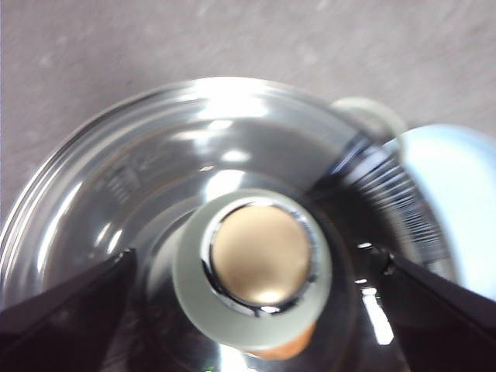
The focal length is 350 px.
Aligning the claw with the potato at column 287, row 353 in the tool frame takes 2 centimetres to the right and 5 centimetres down.
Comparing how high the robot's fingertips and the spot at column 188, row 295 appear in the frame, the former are higher.
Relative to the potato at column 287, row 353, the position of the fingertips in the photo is higher.
